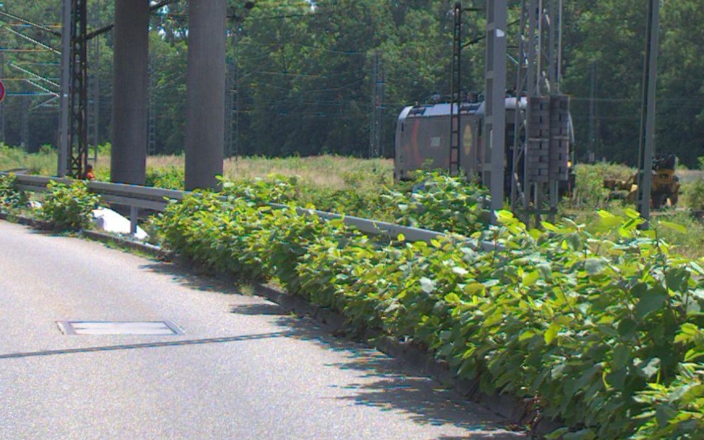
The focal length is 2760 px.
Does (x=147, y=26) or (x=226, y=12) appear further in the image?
(x=147, y=26)

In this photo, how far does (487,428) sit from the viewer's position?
581 inches

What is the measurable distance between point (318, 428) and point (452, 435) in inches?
33.0

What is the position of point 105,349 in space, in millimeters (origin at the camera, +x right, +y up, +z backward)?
(-1805, -944, -20178)

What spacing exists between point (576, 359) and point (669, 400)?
1.26 m

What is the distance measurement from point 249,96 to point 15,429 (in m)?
57.6

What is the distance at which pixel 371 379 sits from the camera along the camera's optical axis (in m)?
17.8

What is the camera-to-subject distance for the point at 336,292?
23.9m

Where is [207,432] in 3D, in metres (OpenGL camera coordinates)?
(-0.76, -1.11, -14.45)

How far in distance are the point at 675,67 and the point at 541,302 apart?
31189mm

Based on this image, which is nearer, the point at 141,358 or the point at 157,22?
the point at 141,358

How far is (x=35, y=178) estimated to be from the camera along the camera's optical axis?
54.4m

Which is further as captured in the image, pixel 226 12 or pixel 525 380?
pixel 226 12

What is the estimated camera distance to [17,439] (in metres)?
14.2

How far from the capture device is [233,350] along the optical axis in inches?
792

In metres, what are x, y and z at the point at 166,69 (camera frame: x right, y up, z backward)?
(-5.27, 4.25, -78.28)

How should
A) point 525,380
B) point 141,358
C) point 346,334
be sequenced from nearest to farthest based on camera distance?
point 525,380 → point 141,358 → point 346,334

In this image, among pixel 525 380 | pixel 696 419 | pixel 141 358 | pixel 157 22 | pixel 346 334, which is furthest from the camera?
pixel 157 22

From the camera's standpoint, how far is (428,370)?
60.8 ft

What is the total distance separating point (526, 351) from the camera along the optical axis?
1403cm

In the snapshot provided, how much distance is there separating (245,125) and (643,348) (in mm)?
60623

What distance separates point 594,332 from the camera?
1297 cm

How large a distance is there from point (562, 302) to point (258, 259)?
49.7ft
